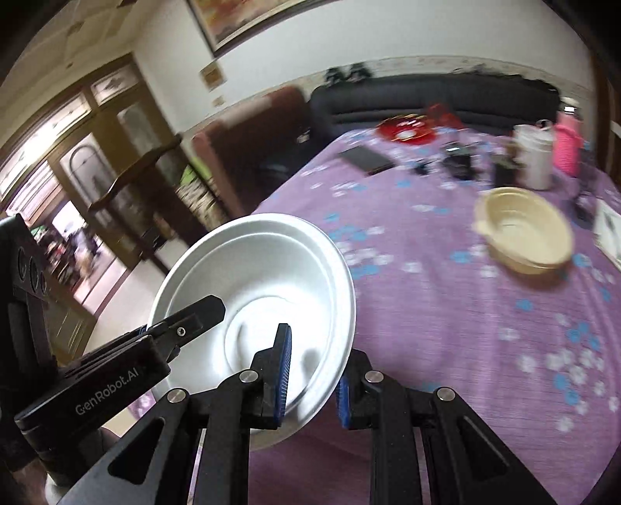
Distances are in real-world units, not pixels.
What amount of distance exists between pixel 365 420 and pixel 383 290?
0.718ft

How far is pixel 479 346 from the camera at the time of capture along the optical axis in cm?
18.3

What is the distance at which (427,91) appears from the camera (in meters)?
0.97

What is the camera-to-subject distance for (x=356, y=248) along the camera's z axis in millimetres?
330

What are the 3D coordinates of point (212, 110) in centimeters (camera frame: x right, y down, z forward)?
(-106.1, -177.8, 211.3)

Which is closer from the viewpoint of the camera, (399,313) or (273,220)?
(273,220)

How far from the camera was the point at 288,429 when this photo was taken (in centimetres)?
7.9

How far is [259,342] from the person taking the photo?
14.7 cm

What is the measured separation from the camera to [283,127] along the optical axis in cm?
148.3

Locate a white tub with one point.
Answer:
(534, 159)

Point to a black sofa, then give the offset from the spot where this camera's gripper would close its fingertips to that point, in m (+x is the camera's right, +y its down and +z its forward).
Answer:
(427, 101), offset (0.700, -1.001, 0.871)

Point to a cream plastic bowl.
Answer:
(524, 229)

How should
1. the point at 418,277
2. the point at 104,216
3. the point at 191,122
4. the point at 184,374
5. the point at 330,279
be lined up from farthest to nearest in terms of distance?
the point at 191,122, the point at 104,216, the point at 418,277, the point at 184,374, the point at 330,279

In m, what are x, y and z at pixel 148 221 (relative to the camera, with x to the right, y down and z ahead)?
(-2.098, -0.613, 2.615)

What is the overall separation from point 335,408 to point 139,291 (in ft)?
8.39

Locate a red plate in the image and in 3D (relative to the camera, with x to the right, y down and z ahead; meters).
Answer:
[408, 128], at (0.291, -0.399, 0.555)

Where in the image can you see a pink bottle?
[569,144]

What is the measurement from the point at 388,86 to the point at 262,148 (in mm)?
918

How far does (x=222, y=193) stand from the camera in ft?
4.66

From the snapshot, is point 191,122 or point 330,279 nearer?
point 330,279

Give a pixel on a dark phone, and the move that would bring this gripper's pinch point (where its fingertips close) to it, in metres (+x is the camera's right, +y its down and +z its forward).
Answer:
(367,159), offset (0.138, -0.283, 0.364)

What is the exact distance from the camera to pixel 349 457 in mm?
159

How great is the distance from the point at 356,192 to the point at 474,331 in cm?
32.1
